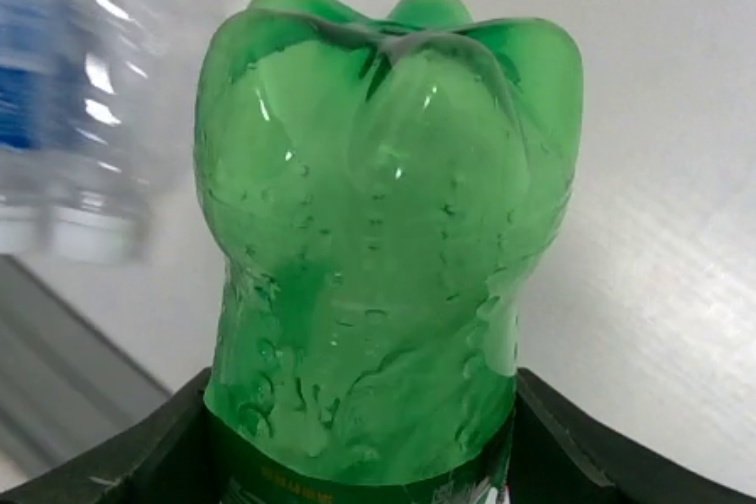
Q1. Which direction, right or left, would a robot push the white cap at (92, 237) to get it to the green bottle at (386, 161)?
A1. Right.

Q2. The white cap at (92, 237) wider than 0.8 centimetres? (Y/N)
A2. Y.

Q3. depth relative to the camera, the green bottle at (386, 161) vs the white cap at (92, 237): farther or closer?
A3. Closer.

